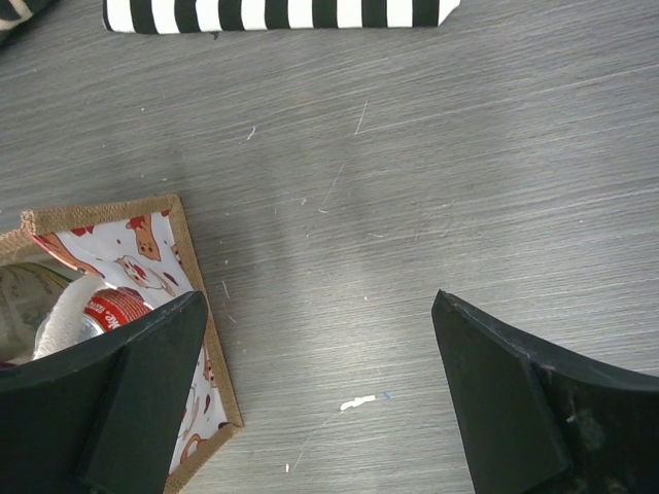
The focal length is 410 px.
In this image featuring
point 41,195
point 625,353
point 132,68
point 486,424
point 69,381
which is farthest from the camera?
point 41,195

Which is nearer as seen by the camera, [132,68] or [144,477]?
[144,477]

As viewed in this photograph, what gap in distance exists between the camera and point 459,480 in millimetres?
343

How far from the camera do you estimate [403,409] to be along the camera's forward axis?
344 millimetres

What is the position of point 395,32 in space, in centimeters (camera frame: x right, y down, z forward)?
(5.7, -17.3, 31.6)

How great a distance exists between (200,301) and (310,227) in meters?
0.200

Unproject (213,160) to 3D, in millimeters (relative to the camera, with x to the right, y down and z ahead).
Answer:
(-95, -79, 347)

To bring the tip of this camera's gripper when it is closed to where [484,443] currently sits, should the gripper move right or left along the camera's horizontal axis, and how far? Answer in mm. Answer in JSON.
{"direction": "right", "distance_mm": 43}

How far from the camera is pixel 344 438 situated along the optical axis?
354 millimetres

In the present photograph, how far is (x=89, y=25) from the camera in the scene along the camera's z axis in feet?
1.154

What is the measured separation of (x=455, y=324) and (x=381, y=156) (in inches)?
8.86

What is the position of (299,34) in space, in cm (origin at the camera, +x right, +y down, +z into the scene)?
(-2.0, -17.7, 32.7)

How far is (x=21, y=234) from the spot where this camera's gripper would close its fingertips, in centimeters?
16.5

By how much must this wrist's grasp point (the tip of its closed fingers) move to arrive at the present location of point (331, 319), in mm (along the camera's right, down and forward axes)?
(8, 40, 196)

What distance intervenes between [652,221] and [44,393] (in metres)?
0.380

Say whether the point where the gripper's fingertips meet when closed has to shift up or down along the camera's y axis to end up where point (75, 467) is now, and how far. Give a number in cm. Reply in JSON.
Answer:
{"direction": "down", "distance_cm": 2.3}

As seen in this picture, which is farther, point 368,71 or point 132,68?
point 132,68

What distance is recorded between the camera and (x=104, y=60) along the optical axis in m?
0.353

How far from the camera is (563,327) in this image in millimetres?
319

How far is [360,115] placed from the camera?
32.6 centimetres

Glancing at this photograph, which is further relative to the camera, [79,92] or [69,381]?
[79,92]

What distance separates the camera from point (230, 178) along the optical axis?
347 millimetres

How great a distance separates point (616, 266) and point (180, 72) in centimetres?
38.7

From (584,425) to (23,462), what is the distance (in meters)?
0.089

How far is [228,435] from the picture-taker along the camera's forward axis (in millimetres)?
346

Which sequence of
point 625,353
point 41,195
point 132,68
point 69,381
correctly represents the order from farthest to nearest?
point 41,195 > point 132,68 > point 625,353 > point 69,381

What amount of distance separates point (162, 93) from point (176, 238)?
12.8 centimetres
